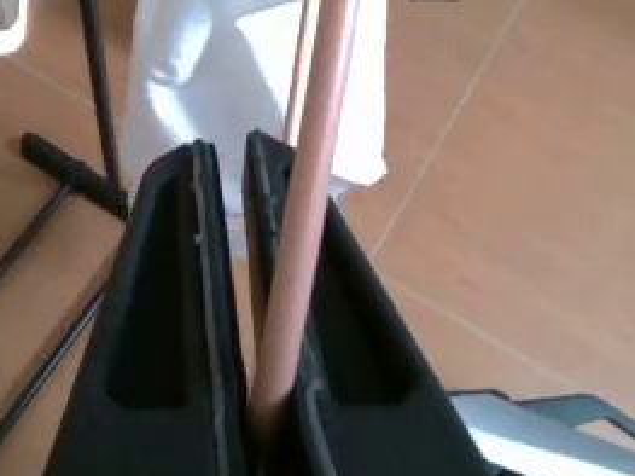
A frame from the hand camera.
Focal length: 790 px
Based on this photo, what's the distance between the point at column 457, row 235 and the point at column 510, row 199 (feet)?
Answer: 0.4 ft.
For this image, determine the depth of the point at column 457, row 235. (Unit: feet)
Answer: 4.6 ft.
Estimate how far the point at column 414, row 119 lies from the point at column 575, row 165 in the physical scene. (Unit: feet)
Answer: 1.0 ft.
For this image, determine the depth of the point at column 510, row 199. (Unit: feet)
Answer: 4.7 ft.
